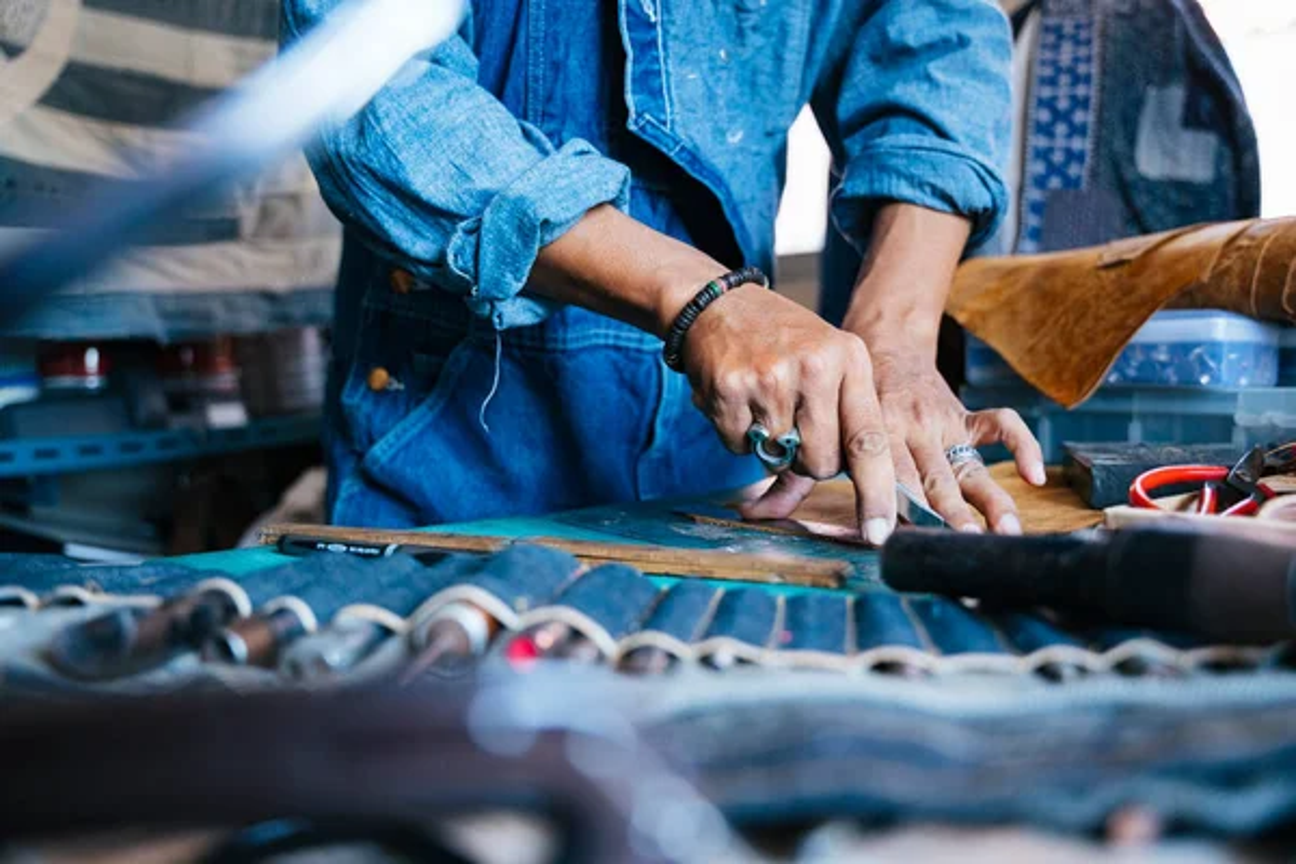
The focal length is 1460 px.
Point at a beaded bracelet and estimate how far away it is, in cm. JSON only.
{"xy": [700, 305], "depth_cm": 83.6}
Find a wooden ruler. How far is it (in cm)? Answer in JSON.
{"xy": [599, 556], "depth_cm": 78.2}
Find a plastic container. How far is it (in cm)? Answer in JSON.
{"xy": [1171, 355], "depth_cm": 116.9}
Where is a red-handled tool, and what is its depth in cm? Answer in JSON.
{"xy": [1217, 484], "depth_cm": 86.8}
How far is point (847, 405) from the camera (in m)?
0.818
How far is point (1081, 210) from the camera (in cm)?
146.0
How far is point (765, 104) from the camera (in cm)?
112.7
